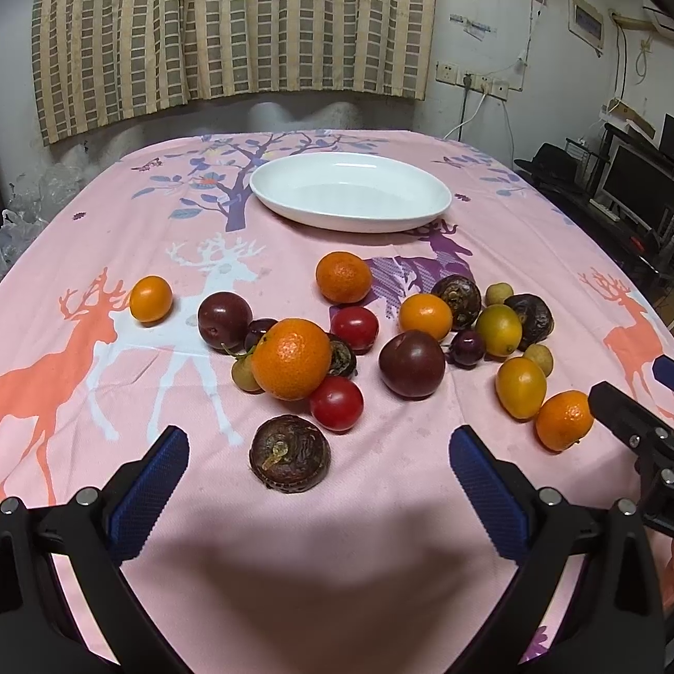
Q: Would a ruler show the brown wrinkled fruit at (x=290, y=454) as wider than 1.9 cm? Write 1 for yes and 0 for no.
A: 1
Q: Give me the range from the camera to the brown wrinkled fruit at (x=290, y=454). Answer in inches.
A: The brown wrinkled fruit at (x=290, y=454) lies at roughly 5.9 in from the camera.
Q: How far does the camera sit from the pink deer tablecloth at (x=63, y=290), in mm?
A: The pink deer tablecloth at (x=63, y=290) lies at roughly 255 mm from the camera.
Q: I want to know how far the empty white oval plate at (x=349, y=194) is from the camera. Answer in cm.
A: From the viewpoint of this photo, the empty white oval plate at (x=349, y=194) is 39.4 cm away.
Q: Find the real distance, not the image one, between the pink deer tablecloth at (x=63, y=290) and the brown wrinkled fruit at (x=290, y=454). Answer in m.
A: A straight line from the pink deer tablecloth at (x=63, y=290) to the brown wrinkled fruit at (x=290, y=454) would be 0.297 m long.
